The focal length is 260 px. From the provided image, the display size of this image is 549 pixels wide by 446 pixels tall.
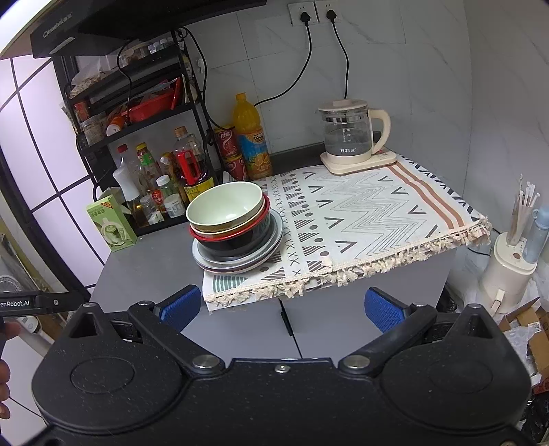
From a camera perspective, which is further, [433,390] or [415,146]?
[415,146]

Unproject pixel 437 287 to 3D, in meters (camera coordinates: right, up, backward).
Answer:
(0.461, -0.181, -0.643)

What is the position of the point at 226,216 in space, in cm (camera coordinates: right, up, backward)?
(-11.8, 2.1, -53.7)

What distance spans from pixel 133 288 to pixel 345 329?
0.563 metres

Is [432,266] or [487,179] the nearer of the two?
[432,266]

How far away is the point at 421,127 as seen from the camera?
2.910 feet

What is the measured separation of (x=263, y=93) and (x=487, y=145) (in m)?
1.011

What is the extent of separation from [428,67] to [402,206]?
67.2cm

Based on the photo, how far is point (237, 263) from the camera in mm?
456

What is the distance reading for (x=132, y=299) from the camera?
1.639 ft

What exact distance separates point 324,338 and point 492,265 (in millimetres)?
656

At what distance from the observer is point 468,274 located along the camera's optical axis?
2.616 ft

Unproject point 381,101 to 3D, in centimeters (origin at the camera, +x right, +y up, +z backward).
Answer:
(36.2, 45.8, -80.7)

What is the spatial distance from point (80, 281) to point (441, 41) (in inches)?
81.84

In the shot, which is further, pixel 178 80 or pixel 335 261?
pixel 178 80

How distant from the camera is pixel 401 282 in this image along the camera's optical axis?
58.4 cm

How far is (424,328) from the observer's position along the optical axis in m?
0.071

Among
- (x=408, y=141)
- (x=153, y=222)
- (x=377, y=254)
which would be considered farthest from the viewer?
(x=408, y=141)

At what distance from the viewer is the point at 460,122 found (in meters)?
0.891

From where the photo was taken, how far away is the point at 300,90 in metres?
0.753

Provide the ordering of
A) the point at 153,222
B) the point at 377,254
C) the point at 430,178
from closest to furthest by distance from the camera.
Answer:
the point at 377,254 < the point at 430,178 < the point at 153,222

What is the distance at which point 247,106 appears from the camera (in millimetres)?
692

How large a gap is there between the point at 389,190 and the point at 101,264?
127.4 cm
